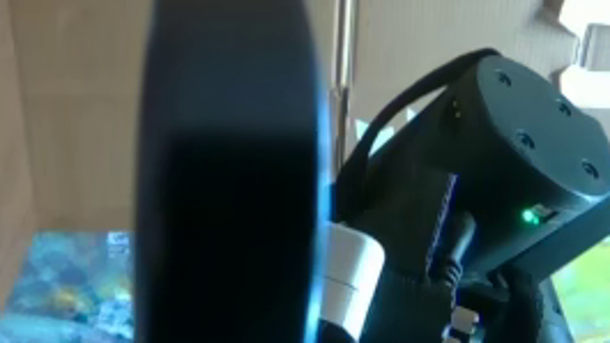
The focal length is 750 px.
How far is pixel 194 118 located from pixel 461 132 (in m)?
0.207

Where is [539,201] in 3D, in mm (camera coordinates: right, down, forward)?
(69, 9, 246)

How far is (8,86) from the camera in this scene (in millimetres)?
871

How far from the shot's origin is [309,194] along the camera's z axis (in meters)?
0.048

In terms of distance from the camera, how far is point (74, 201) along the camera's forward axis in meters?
1.019

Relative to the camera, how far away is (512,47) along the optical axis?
0.990 m

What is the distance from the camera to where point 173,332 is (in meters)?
0.050

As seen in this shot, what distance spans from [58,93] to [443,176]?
0.802 m

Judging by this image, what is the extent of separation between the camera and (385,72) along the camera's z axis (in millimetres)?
987

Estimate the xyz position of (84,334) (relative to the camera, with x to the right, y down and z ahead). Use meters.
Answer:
(-0.341, 0.252, 1.120)

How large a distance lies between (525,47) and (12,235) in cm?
68.2

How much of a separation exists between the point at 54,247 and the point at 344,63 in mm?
488

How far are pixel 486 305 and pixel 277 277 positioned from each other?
25.2 cm

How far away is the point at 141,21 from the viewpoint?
0.922 meters

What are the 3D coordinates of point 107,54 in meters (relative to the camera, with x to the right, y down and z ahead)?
(-0.256, -0.152, 0.934)

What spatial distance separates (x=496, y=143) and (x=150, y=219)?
0.203 metres

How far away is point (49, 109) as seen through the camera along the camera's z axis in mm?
958

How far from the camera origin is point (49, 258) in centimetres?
105.9
